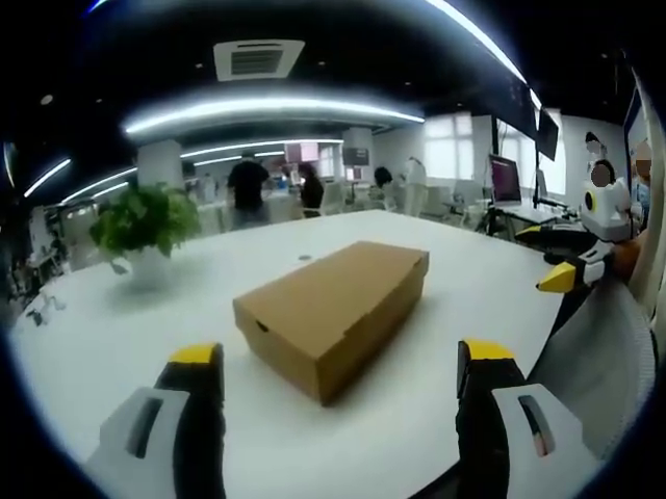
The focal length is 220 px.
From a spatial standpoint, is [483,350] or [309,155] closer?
[483,350]

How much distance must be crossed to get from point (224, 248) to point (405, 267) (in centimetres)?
71.5

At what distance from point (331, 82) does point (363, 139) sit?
3152 millimetres

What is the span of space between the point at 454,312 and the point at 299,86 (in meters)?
3.724

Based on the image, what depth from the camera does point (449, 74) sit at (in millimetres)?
2291

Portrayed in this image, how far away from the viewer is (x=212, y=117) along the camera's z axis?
11.511 feet

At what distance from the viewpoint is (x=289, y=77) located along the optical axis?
242.5 centimetres

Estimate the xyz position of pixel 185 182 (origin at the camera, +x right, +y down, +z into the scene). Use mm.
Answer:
(-3897, -1642, 4344)

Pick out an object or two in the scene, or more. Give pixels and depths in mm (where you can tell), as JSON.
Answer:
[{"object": "round white table", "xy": [125, 333]}, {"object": "closed brown cardboard shoe box", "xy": [335, 309], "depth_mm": 235}, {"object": "potted green plant", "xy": [146, 234]}]

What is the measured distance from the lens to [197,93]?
208.2 centimetres

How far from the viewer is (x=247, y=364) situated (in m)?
0.256

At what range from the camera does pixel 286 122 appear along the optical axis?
467.0cm

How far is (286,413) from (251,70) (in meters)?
3.031

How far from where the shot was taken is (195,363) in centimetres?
7.0

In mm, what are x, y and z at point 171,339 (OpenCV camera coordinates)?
(-304, 164, 280)

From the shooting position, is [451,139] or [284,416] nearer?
[284,416]

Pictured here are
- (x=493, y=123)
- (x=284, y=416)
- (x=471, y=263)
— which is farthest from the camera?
(x=493, y=123)

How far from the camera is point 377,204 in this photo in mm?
3409
